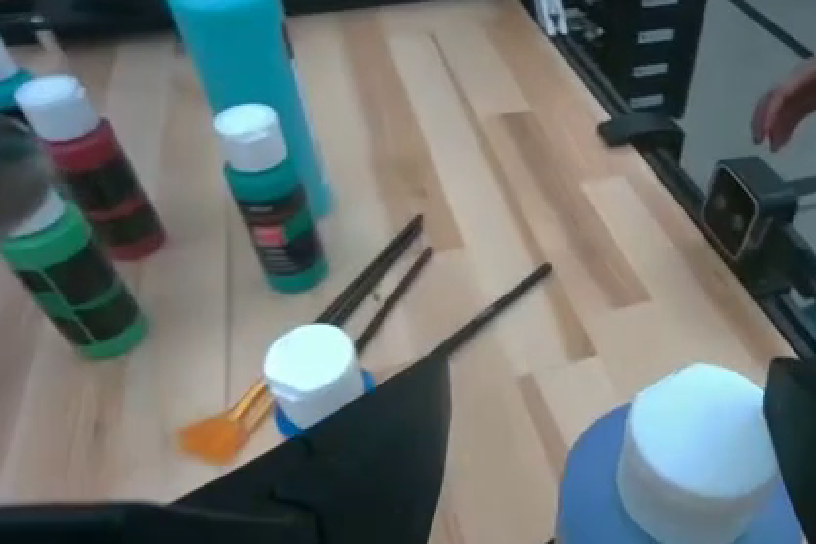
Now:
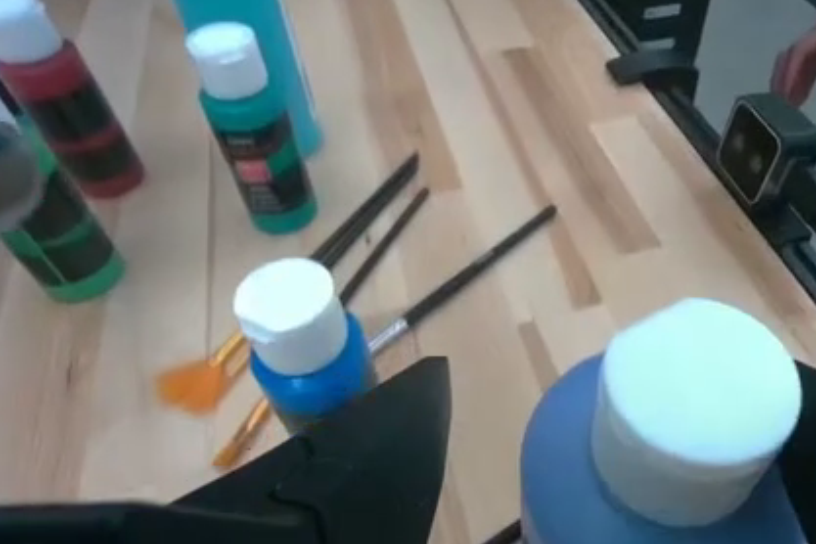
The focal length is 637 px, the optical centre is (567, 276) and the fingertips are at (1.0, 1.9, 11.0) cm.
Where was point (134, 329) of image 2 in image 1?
[156, 385]
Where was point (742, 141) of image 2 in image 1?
[724, 201]
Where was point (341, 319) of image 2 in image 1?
[359, 379]
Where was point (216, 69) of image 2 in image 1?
[241, 146]
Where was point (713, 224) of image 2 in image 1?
[699, 278]
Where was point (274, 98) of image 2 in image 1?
[292, 171]
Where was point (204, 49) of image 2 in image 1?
[231, 129]
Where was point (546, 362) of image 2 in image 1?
[545, 413]
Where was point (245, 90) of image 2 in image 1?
[266, 164]
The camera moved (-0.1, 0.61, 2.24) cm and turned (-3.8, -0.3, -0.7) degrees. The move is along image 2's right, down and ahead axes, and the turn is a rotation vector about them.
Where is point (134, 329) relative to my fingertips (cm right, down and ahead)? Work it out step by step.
In image 1: (156, 385)
Lens distortion: small
Corrected for the turn = (156, 385) rotated by (3.8, 0.3, 0.7) degrees = (163, 337)
Parallax in x = 163 - 134 = 29 px
Pixels from centre = 163 - 567 = -404 px
Depth = (focal length · move right - pixels from centre · move ahead) / parallax = (637 · (-0.1) - (-404) · 2.24) / 29 = (-63.7 - (-904.96)) / 29 = 841.26 / 29 = 29.0 cm
Right of the camera ≈ -20.0 cm
Down from the camera ≈ 2.5 cm
Offset = (right, down, depth) - fingertips = (-20.0, 2.5, 29.0) - (1.0, 1.9, 11.0) = (-21.0, 0.6, 18.0) cm
Between the fingers? no
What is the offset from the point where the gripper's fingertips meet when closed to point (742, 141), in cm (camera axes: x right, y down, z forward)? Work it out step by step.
In image 1: (724, 201)
Lens distortion: small
Corrected for the turn = (724, 201) rotated by (3.8, 0.3, 0.7) degrees = (730, 160)
Parallax in y = 160 - 141 = 19 px
Pixels from centre = 160 - 276 = -116 px
Depth = (focal length · move down - pixels from centre · move ahead) / parallax = (637 · 0.61 - (-116) · 2.24) / 19 = (388.57 - (-259.84)) / 19 = 648.41 / 19 = 34.1 cm
Right of the camera = (x - centre x) · depth / focal length = (742 - 567) · 34.1 / 637 = 9.4 cm
Down from the camera = (y - centre y) · depth / focal length = (141 - 276) · 34.1 / 637 = -7.2 cm
Offset = (right, down, depth) - fingertips = (9.4, -7.2, 34.1) - (1.0, 1.9, 11.0) = (8.4, -9.1, 23.1) cm
Between the fingers? no
